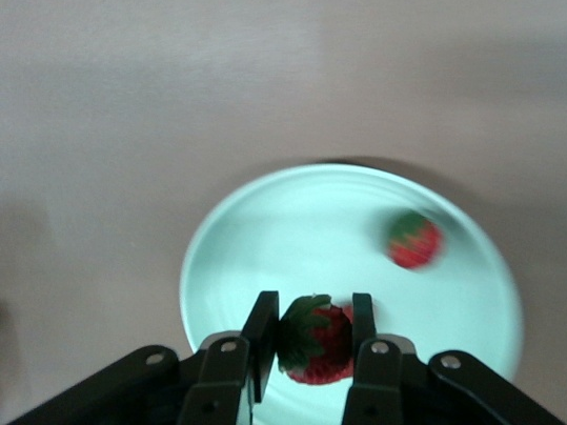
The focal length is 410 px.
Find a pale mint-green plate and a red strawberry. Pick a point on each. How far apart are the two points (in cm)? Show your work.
Pale mint-green plate: pixel (298, 233), depth ≈ 25.5 cm
Red strawberry: pixel (414, 241), depth ≈ 21.7 cm
Difference in the image plane ≈ 6.6 cm
Depth difference = 25.5 − 21.7 = 3.8 cm
Total distance = √(difference in the image plane² + depth difference²) = √(6.6² + 3.8²) = 7.6 cm
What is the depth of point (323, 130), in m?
0.239
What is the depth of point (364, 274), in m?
0.255
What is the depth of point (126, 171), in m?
0.268
